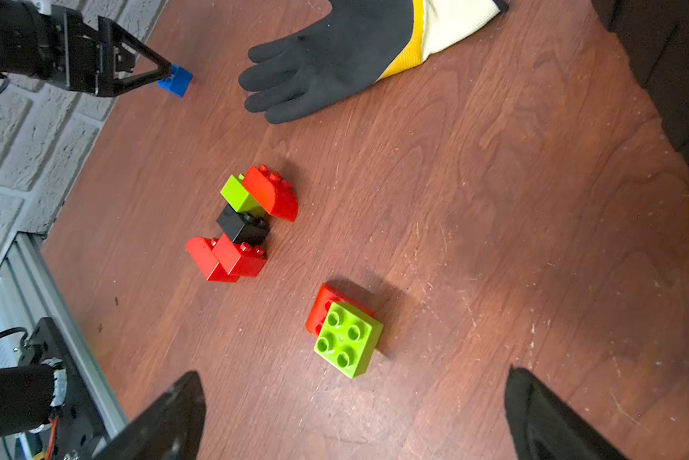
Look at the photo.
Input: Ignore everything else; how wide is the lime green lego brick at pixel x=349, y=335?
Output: approximately 3.5 cm
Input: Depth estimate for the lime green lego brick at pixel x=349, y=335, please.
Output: approximately 19.7 cm
